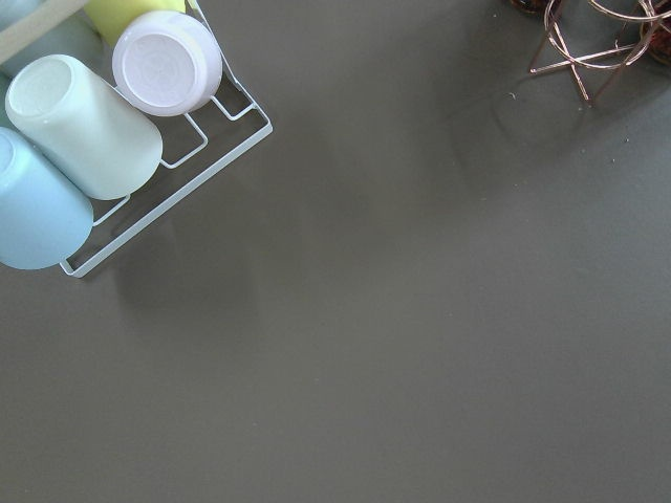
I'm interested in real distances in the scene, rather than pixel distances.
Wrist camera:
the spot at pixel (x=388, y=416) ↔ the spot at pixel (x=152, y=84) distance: 12 in
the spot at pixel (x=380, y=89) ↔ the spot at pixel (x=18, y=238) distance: 13 in
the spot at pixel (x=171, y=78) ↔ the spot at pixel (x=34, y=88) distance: 3 in
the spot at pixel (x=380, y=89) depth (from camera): 18 in
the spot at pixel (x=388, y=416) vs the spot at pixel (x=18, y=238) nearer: The spot at pixel (x=18, y=238)
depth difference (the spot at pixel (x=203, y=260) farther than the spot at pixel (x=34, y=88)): 5 in
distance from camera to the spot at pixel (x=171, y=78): 12 in
